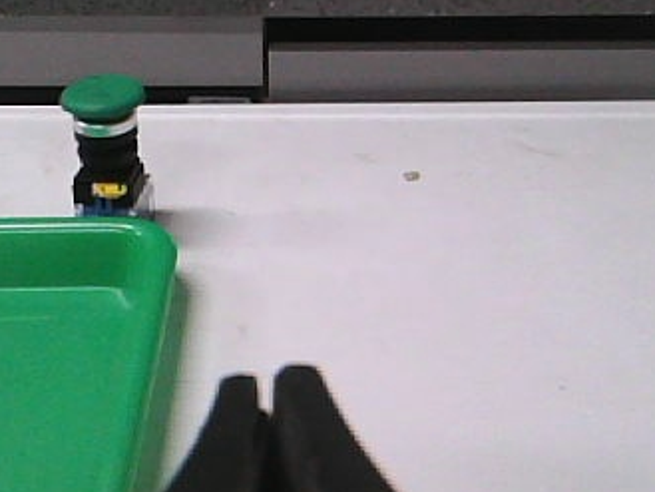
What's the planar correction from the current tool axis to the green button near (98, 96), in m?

left by 0.079 metres and down by 0.048 metres

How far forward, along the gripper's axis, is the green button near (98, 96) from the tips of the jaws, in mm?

324 millimetres

